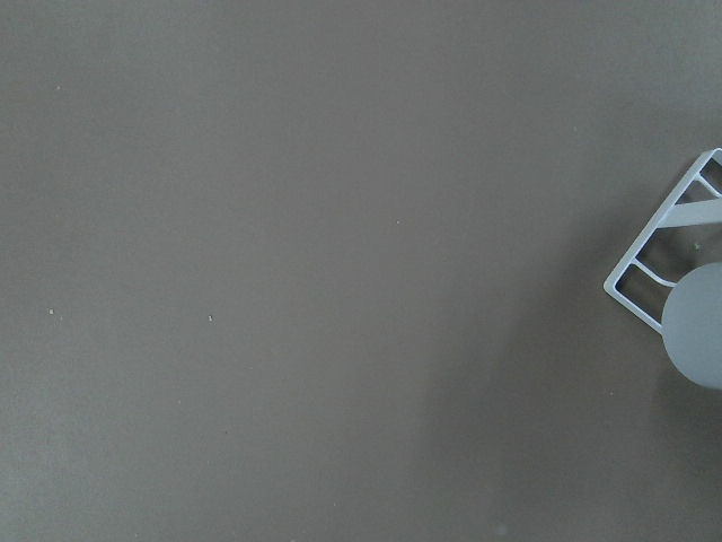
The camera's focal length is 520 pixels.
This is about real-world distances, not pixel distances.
Between pixel (x=524, y=311) and pixel (x=477, y=439), the distance is 101 millimeters.
The actual distance between pixel (x=540, y=255) and pixel (x=298, y=235) is close to 178 millimeters.
Seen from the camera, pixel (x=32, y=435) lies at a depth of 367 millimeters.
